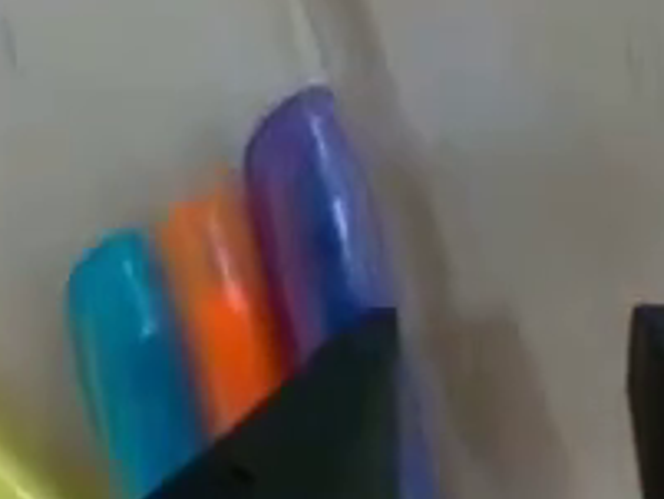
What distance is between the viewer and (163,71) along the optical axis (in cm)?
13.0

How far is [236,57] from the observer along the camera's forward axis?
5.02 inches

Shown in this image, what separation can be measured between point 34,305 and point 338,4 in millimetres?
54

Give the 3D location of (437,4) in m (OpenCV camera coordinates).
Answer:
(0.012, -0.028, 0.121)

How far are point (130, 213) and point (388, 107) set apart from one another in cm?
3.4

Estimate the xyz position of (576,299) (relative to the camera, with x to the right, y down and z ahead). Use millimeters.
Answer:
(28, 6, 122)

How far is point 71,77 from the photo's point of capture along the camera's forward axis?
5.22 inches

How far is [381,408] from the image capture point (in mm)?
84

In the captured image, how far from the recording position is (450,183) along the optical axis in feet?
0.406

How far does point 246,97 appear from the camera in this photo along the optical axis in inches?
5.04

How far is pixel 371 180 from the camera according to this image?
126 mm

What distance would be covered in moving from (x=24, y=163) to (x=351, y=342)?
0.195 ft

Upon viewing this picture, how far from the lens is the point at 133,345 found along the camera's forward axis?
128 mm

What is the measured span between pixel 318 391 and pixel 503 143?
4.8cm

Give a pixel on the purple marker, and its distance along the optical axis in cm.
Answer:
(315, 206), 12.0 cm
